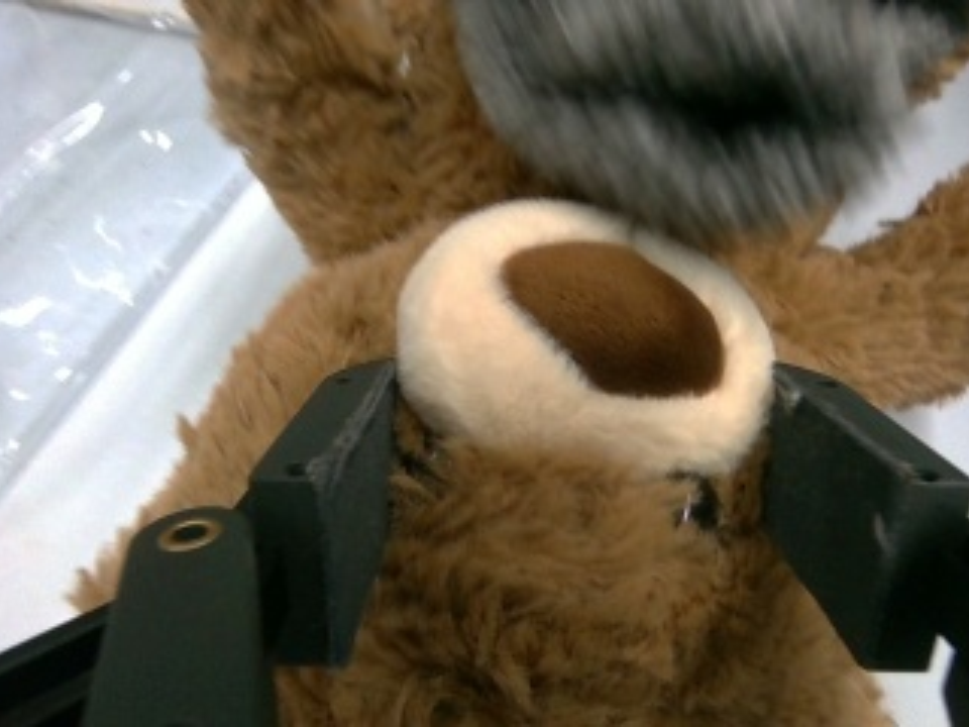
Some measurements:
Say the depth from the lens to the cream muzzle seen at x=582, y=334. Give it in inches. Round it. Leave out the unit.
4
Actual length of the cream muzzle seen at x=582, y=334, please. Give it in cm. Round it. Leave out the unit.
6
